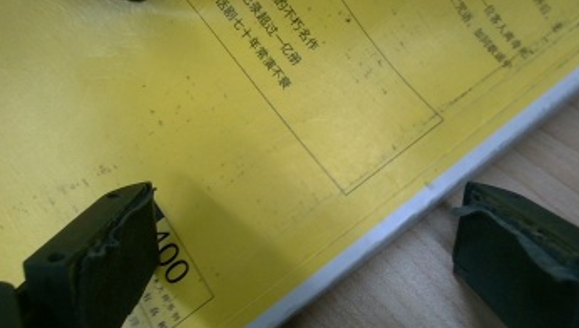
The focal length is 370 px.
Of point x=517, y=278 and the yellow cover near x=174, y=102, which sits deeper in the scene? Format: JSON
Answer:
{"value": "yellow cover near x=174, y=102"}
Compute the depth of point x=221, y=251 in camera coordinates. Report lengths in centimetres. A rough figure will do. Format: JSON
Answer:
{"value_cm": 9}
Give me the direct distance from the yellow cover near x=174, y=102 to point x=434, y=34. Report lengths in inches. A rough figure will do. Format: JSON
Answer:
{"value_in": 3}
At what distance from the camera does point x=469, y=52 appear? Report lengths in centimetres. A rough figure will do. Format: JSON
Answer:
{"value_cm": 9}
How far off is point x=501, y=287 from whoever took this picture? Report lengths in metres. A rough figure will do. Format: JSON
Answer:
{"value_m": 0.07}
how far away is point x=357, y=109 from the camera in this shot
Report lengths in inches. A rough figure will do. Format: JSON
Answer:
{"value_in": 4}
